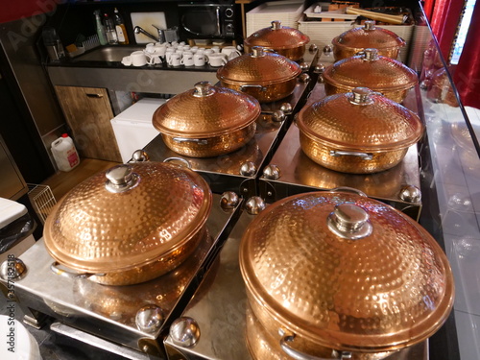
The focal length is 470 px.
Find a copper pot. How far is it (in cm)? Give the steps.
Location: (130, 222)
Opposite edges: (47, 249), (210, 197)
Size in pixels = sqrt((210 - 47)^2 + (249 - 197)^2) = 171 px
Real size: about 42.4 cm
Depth = focal length * real size / size in pixels = 470 * 42.4 / 171 = 116.5 cm
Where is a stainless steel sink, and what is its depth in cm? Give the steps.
Location: (108, 54)
Opposite edges: (72, 59), (144, 48)
Size in pixels = sqrt((144 - 72)^2 + (59 - 48)^2) = 73 px
Real size: about 44.4 cm
Depth = focal length * real size / size in pixels = 470 * 44.4 / 73 = 285.9 cm
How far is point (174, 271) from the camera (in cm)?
120.9
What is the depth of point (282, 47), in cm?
184.9
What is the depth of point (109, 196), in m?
1.158
